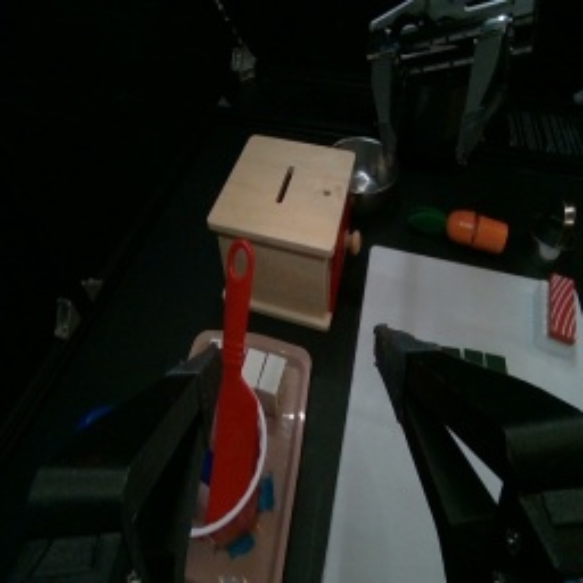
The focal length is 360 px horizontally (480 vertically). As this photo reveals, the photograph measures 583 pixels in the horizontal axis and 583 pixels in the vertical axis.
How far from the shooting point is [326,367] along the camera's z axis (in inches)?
17.13

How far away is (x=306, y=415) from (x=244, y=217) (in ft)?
0.60

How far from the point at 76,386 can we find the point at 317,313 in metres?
0.30

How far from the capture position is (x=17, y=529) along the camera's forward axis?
349mm

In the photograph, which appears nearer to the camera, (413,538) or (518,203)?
(413,538)

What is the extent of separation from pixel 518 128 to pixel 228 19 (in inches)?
24.66

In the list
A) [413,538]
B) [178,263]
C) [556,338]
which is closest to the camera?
[413,538]

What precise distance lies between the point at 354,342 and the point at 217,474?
220mm

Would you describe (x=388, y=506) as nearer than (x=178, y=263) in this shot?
Yes

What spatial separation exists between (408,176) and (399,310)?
0.24 metres

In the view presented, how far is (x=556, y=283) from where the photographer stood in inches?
17.87

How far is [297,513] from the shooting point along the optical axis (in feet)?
1.15

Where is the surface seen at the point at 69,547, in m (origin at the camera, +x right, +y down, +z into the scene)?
(-0.043, 0.037, 0.068)

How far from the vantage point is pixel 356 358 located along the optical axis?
440 mm

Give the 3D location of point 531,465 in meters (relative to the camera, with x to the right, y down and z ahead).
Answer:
(0.048, 0.026, 0.071)

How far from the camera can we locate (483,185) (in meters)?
0.61

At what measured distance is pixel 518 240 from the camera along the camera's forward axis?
0.54 metres

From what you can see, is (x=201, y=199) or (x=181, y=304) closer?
(x=181, y=304)

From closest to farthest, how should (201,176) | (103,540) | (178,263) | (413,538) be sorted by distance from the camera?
1. (103,540)
2. (413,538)
3. (178,263)
4. (201,176)

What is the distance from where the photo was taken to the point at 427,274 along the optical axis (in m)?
0.51

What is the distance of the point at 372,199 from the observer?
548 millimetres

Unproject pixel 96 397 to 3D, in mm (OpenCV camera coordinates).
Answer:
(-232, 92, 420)

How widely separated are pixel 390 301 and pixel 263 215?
196 millimetres
